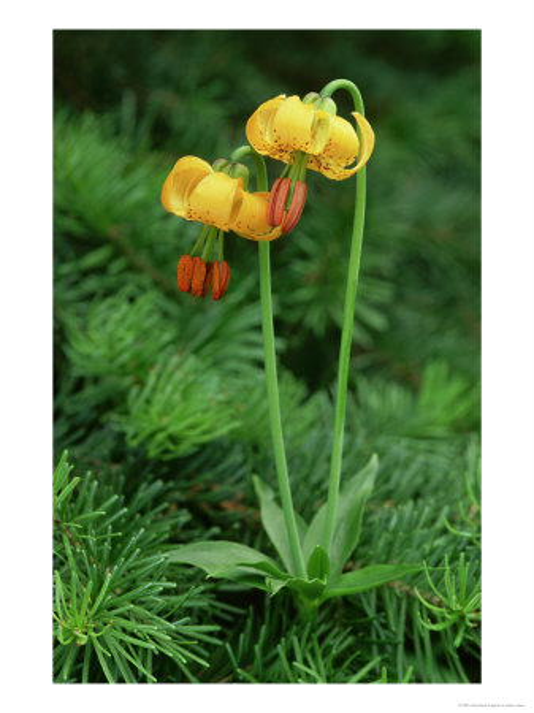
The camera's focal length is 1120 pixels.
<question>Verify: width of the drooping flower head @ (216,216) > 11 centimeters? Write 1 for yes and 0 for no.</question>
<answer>0</answer>
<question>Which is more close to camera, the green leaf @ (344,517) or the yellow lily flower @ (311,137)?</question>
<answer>the yellow lily flower</answer>
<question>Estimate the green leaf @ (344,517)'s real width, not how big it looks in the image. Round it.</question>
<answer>around 2 centimeters</answer>
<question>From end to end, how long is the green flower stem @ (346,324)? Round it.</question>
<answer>around 20 centimeters</answer>
